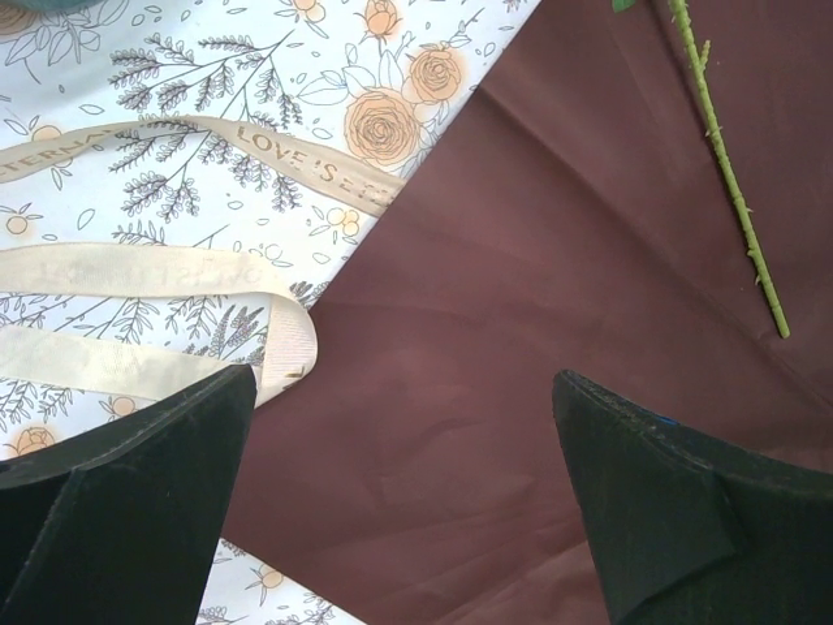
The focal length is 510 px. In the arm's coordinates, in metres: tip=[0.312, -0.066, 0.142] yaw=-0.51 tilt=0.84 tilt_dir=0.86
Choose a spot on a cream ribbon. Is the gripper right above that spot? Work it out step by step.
Cream ribbon: at (99, 270)
Where the gripper would land: (353, 338)
Offset right in the picture ≈ -0.122 m
Offset up in the picture ≈ 0.035 m
Picture right, in the arm's axes = (cos(yaw), sin(yaw)) = (cos(-0.51), sin(-0.51)) = (0.873, -0.488)
Picture up, in the arm's axes = (-sin(yaw), cos(yaw)) = (0.488, 0.873)
Move = offset right * picture right + offset up * picture up = -0.122 * (0.873, -0.488) + 0.035 * (0.488, 0.873) = (-0.089, 0.090) m
Target = tip + move = (0.312, -0.066) + (-0.089, 0.090) = (0.223, 0.024) m
Length of the move = sqrt((-0.089)^2 + 0.090^2) = 0.127 m
Lined up (within 0.02 m)? 0.127 >= 0.02, so no
